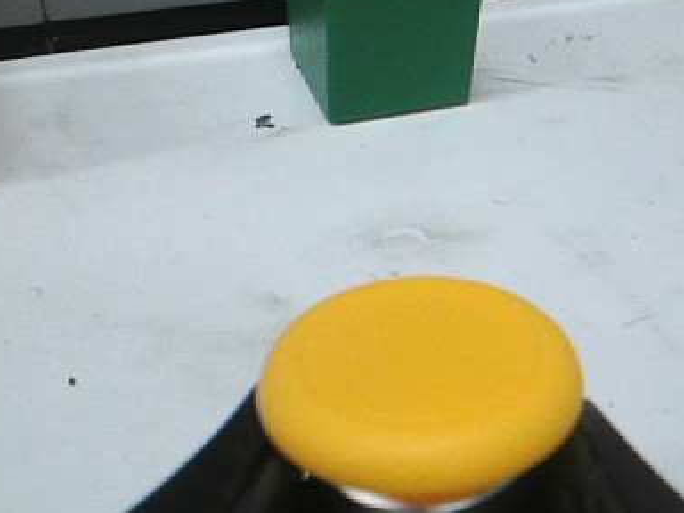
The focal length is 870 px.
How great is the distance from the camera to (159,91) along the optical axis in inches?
11.27

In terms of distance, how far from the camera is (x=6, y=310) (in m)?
0.215

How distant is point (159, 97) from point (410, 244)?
4.04 inches

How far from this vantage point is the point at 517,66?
0.302m

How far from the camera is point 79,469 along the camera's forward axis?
18.2 cm

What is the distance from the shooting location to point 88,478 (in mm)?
180

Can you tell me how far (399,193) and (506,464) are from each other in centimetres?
16.0

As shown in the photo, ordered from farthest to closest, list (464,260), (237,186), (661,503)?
1. (237,186)
2. (464,260)
3. (661,503)

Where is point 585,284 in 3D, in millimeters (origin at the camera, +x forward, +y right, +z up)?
(222, 63, -7)

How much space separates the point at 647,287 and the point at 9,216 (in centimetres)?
16.8

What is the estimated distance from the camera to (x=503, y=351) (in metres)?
0.105

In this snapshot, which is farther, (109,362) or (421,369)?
(109,362)

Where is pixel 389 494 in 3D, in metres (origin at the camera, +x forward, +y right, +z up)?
(0.095, 0.005, -0.026)

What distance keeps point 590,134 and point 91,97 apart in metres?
0.157

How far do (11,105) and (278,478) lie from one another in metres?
0.211

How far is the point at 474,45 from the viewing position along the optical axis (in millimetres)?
269

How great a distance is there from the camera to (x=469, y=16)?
0.856 ft

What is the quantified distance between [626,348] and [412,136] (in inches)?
3.94

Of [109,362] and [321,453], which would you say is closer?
[321,453]

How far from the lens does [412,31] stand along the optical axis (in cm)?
25.9

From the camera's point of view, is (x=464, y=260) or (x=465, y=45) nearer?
(x=464, y=260)

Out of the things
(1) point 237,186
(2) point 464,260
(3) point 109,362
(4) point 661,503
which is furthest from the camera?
(1) point 237,186

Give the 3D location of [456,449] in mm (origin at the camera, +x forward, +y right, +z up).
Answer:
(94, 12, -21)
